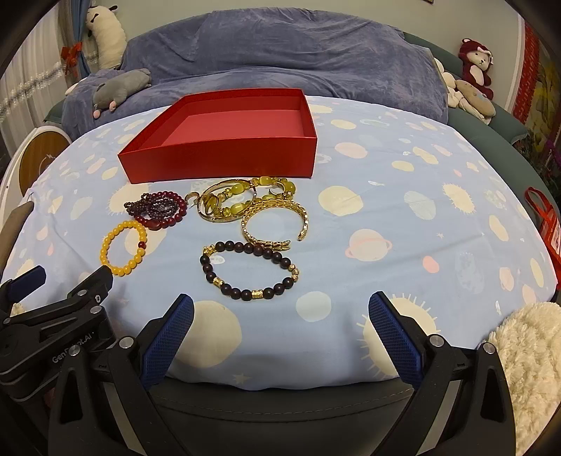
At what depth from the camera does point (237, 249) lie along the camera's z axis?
0.570 feet

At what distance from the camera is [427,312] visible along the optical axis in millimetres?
137

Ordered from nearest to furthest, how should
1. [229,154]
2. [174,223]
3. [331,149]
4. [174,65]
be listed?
[174,223]
[229,154]
[331,149]
[174,65]

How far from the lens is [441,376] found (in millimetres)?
44

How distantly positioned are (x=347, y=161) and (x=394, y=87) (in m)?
1.01

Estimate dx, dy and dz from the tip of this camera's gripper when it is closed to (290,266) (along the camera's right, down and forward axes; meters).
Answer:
(0.005, -0.014, 0.034)

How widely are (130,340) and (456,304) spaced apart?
0.23 m

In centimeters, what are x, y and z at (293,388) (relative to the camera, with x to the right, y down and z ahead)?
(0.7, 9.5, 11.2)

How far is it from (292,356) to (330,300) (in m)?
0.05

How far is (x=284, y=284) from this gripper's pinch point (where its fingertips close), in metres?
0.02

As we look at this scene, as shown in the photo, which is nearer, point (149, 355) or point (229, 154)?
point (149, 355)

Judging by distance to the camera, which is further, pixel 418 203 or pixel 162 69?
pixel 162 69

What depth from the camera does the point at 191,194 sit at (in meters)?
0.22

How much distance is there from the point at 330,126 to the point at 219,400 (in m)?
0.40

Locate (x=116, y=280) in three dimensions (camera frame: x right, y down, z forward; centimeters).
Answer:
(-14.7, 4.0, 15.1)

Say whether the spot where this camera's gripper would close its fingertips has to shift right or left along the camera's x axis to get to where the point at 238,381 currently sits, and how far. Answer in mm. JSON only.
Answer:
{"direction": "left", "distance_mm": 28}

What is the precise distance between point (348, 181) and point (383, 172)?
61mm

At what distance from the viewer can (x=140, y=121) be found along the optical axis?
41.1cm

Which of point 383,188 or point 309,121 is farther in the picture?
point 309,121

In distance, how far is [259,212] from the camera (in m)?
0.20

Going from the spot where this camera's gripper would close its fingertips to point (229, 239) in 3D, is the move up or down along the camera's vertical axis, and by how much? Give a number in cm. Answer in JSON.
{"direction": "up", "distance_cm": 3.4}

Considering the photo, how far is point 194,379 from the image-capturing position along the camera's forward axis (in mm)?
111

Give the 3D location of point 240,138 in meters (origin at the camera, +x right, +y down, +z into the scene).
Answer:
(-0.041, -0.097, 0.199)

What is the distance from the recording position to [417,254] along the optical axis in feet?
0.56

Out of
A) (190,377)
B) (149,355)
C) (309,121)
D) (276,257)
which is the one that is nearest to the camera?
(149,355)

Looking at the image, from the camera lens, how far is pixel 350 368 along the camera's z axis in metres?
0.12

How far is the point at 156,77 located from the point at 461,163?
170.9 cm
